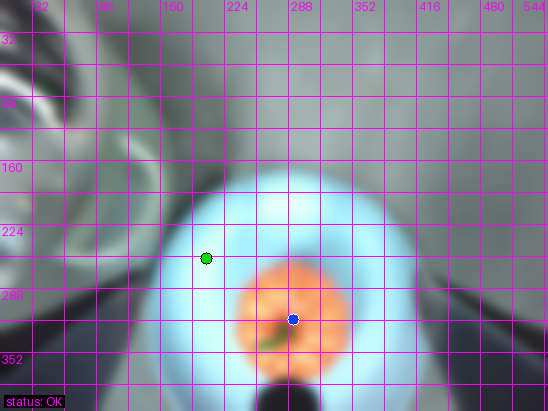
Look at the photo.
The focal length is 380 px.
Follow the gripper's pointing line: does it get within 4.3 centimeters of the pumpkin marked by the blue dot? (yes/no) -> No
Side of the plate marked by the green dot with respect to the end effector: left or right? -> My answer: left.
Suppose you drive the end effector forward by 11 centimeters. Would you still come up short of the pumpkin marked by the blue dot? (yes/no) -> No
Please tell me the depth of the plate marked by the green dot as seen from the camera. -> Estimated at 30.8 centimeters.
